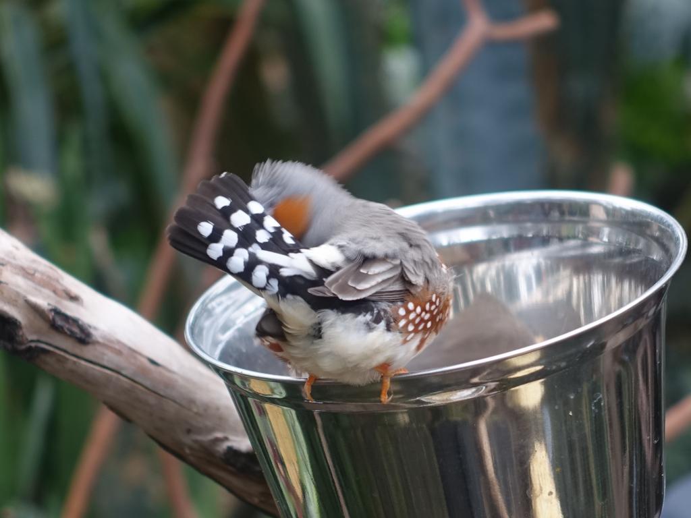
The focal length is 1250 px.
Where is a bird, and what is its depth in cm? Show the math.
Pixel: (320, 270)
Opposite edges: (196, 189), (428, 342)
Size in the image = √((428 - 196)² + (342 - 189)²) = 278 px
Actual size ≈ 6.8 cm
Depth = focal length × actual size / size in the image = 1250 × 6.8 / 278 = 30.6 cm
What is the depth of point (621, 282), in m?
0.357
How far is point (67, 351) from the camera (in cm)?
33.8
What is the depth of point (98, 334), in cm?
34.2
